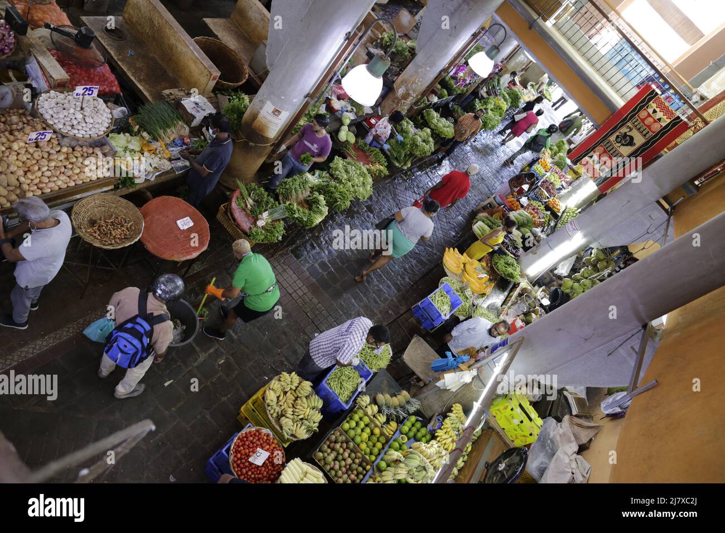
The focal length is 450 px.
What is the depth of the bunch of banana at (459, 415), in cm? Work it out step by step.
Edges: (453, 404), (463, 425)
Physical size ≈ 36.8 cm
Apparent size = √((463 - 453)² + (425 - 404)²) = 23 px
Depth = focal length · physical size / apparent size = 450 · 36.8 / 23 = 720.0 cm
